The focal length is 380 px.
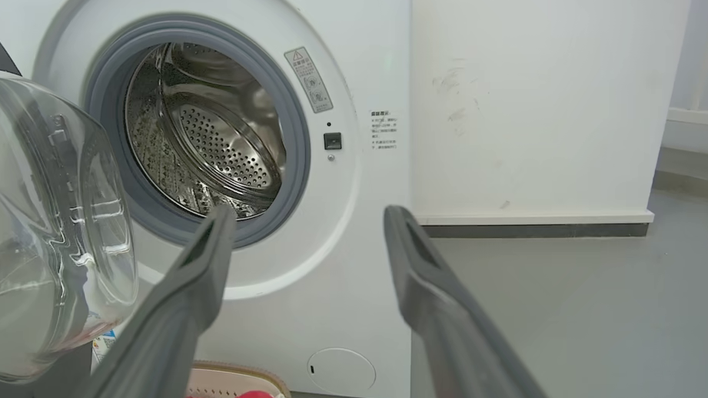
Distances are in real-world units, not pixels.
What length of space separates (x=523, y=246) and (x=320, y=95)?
881 millimetres

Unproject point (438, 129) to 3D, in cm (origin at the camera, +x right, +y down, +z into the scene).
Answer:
(22.3, -18.9, 106.5)

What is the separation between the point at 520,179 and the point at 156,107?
96.1 centimetres

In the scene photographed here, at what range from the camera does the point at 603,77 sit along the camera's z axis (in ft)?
3.198

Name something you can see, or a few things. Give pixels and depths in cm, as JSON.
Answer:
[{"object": "machine", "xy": [351, 38], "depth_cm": 42.0}]

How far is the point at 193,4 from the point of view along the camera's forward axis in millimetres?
430

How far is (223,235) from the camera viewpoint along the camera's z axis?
97 millimetres

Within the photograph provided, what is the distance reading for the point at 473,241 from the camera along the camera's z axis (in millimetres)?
1174

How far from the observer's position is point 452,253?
112.5 centimetres

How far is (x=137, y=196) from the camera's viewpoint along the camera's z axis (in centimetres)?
57.3

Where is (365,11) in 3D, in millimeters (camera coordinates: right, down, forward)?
(11, -201, 408)

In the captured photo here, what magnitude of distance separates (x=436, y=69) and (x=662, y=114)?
0.549 metres

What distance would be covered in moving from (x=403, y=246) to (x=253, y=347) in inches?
24.33

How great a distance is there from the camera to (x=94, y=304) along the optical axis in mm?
329

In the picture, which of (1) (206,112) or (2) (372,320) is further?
(1) (206,112)

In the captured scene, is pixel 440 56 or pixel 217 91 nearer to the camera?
pixel 217 91

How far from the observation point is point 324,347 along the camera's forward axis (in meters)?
0.617

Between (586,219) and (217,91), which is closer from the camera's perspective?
(217,91)
